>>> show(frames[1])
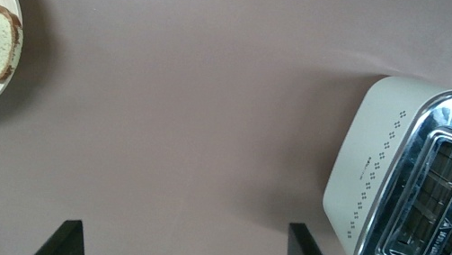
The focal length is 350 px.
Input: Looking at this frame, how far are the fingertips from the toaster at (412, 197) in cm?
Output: 31.2 cm
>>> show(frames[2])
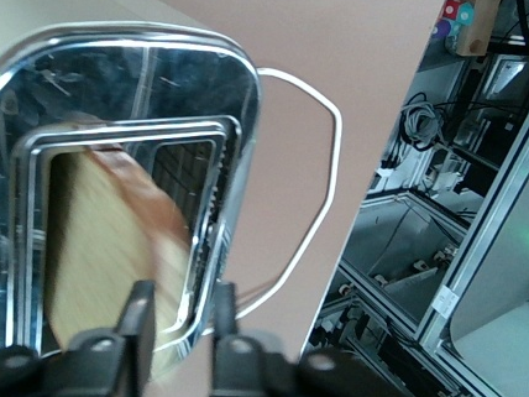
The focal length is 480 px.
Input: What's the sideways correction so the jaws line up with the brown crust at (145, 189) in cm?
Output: left: 2.1 cm
